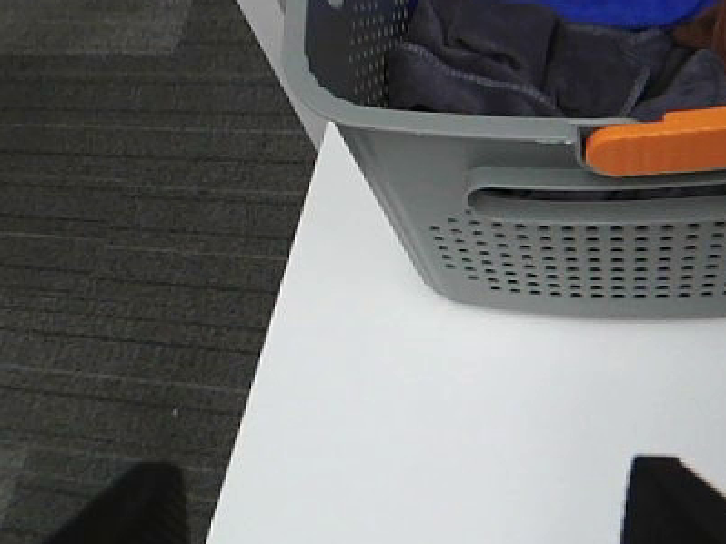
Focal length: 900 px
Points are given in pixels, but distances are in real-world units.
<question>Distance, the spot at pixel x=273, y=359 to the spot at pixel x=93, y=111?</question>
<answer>roughly 1237 mm</answer>
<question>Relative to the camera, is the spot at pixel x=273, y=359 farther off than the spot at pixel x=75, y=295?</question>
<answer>no</answer>
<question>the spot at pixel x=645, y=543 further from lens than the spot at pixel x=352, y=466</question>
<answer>no</answer>
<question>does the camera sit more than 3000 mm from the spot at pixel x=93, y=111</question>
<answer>no</answer>
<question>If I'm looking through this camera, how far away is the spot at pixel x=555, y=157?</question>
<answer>roughly 325 mm</answer>
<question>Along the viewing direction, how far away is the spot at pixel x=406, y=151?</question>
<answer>roughly 349 mm</answer>
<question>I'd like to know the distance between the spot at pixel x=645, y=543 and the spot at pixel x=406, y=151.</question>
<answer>roughly 254 mm</answer>
